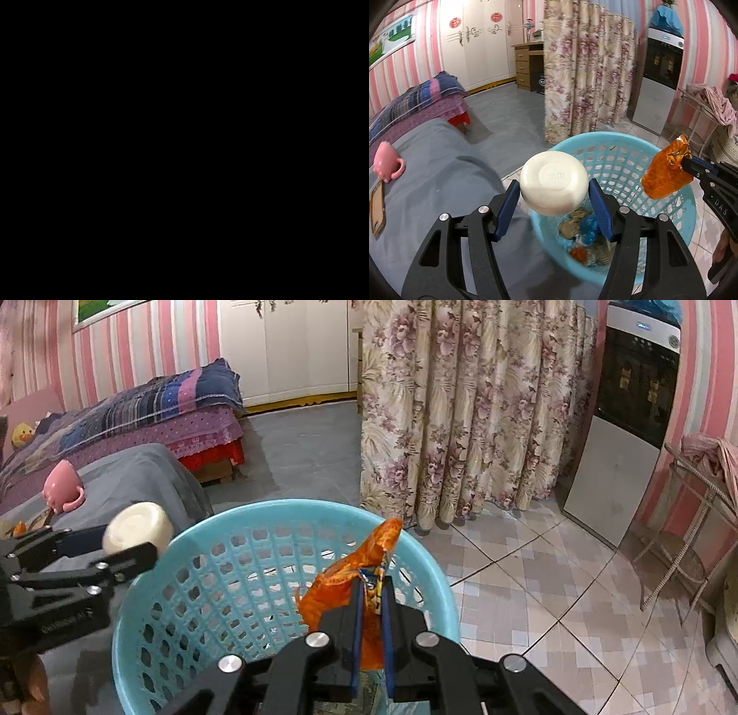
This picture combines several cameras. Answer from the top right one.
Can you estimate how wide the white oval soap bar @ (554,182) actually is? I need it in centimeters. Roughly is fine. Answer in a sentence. A grasp on the white oval soap bar @ (554,182) requires a jaw opening of about 6 cm.
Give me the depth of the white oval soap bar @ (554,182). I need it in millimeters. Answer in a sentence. The camera sees the white oval soap bar @ (554,182) at a depth of 108 mm.
